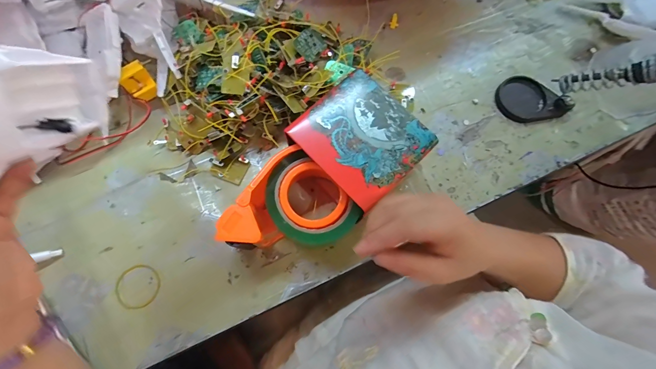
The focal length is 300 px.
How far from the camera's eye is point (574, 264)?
309 millimetres

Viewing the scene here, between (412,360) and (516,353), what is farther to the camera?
(412,360)

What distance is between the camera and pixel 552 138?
0.409 meters

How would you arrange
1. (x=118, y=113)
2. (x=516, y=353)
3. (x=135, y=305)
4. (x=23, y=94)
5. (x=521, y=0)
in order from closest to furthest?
1. (x=23, y=94)
2. (x=516, y=353)
3. (x=135, y=305)
4. (x=118, y=113)
5. (x=521, y=0)

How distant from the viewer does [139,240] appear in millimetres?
363

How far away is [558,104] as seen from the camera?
0.403m

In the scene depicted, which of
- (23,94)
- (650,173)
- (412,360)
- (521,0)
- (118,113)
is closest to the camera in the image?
(23,94)

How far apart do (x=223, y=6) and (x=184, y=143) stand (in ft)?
0.603

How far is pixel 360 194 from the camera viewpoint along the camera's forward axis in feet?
0.954

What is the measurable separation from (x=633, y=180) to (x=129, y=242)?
119.3cm

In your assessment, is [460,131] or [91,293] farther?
[460,131]

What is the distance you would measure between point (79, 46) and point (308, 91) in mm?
300

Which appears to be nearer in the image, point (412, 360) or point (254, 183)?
point (412, 360)

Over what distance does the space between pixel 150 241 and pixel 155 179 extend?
7.6 centimetres

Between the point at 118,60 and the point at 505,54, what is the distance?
0.513 m

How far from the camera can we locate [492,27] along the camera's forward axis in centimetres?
45.5

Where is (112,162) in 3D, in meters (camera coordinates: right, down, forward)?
(-0.274, -0.028, 0.388)

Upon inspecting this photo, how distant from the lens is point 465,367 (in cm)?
23.0

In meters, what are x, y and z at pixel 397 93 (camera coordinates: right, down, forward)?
(0.094, -0.124, 0.413)

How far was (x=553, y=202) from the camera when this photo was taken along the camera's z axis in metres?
0.977

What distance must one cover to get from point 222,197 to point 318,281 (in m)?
0.155

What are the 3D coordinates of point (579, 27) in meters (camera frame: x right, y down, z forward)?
(0.375, -0.234, 0.455)

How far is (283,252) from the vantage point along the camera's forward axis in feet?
1.187
